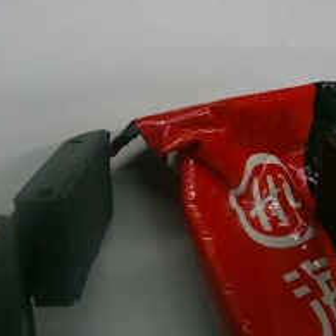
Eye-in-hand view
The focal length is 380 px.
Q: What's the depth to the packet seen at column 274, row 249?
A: I'd say 8.8 cm.
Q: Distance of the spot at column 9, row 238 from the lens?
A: It's roughly 6.9 cm from the lens.
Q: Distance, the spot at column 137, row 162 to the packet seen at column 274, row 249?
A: About 5.0 cm.
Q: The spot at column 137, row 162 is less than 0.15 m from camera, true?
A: yes
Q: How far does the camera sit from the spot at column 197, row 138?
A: Maybe 8.8 cm.
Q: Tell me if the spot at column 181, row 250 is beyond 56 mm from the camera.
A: yes
